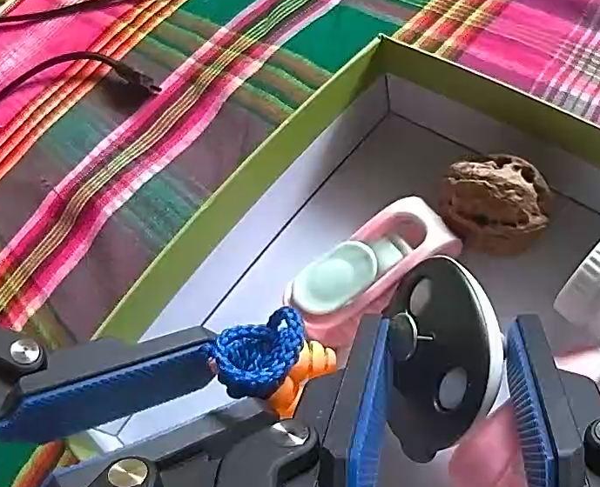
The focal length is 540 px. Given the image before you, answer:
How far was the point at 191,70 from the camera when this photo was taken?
0.223m

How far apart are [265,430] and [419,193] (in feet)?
0.330

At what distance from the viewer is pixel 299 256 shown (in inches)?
6.42

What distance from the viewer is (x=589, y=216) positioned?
0.145 metres

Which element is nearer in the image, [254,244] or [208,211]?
[208,211]

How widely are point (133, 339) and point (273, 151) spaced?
63mm

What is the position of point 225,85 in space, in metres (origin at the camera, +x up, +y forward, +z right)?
(0.062, 0.209, -0.032)

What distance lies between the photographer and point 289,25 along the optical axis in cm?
22.1

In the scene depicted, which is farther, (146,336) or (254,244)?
(254,244)

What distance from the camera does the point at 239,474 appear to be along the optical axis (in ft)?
0.252

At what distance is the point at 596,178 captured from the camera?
0.134 meters

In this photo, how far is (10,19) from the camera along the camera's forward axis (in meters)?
0.291

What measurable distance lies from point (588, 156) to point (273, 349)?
0.322ft

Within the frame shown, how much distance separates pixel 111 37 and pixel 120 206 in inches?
4.39

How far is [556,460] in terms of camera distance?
0.224ft

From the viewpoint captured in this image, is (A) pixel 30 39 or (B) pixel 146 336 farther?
(A) pixel 30 39

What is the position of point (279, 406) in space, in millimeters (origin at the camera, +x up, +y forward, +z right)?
(-35, 113, -6)

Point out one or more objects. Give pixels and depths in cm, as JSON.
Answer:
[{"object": "green-rimmed box", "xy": [239, 179], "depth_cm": 14.1}, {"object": "black-and-white disc", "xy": [444, 362], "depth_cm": 10.7}, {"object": "pink-and-mint case", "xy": [361, 270], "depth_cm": 13.2}]
